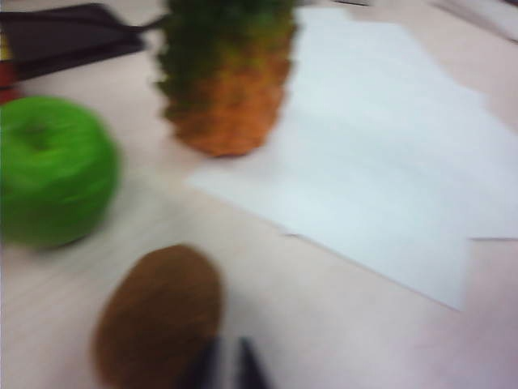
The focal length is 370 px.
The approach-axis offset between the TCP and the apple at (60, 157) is 10.2 cm.
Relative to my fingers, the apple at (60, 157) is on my left.
